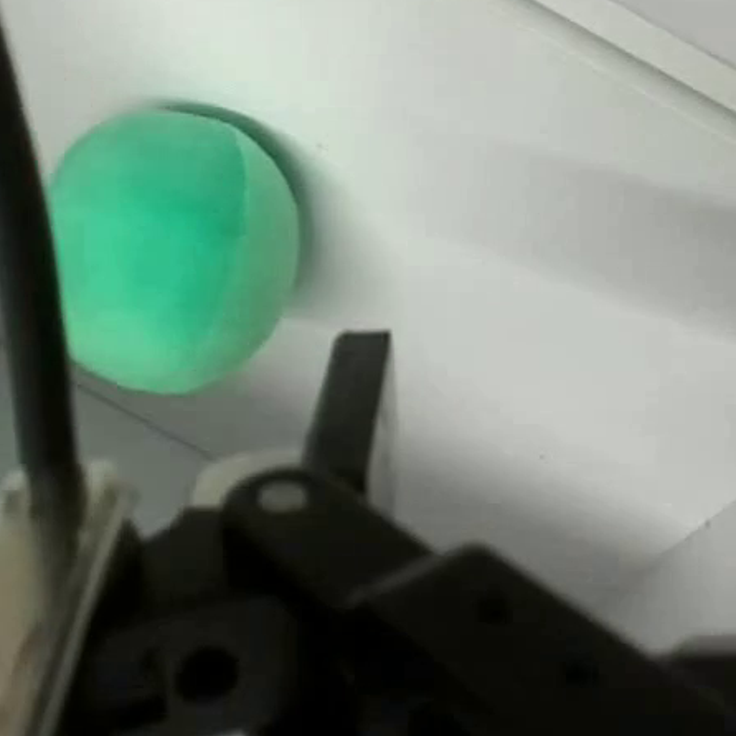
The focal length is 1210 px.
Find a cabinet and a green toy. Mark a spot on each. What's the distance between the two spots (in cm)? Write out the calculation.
Cabinet: at (514, 202), depth ≈ 27.7 cm
Green toy: at (177, 250), depth ≈ 26.5 cm
Offset across the image ≈ 7.4 cm
Depth offset = 27.7 - 26.5 = 1.2 cm
Straight-line distance = √(offset across the image² + depth offset²) = √(7.4² + 1.2²) = 7.5 cm
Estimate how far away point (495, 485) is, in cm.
37.4
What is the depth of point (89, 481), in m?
0.115
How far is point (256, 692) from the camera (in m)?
0.105
